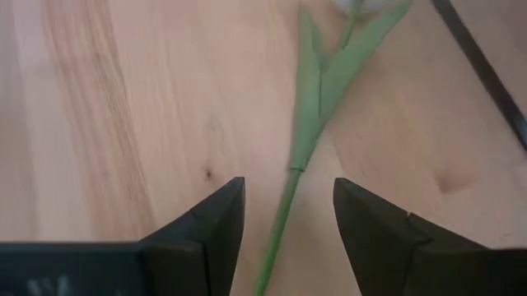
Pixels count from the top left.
To place the black frame rail near (x=482, y=61) at the long green stalk near (x=307, y=123), which direction across the image would it travel, left or right? Return JSON. Answer: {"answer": "left"}
After a forward step of 5 cm, would the gripper's fingertips sit short of the long green stalk near (x=307, y=123)? Return JSON. Answer: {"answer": false}
Along the gripper's pointing axis, does a displacement of 4 cm leave the fingertips short of the plane level with the black frame rail near (x=482, y=61)? Return JSON. Answer: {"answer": true}
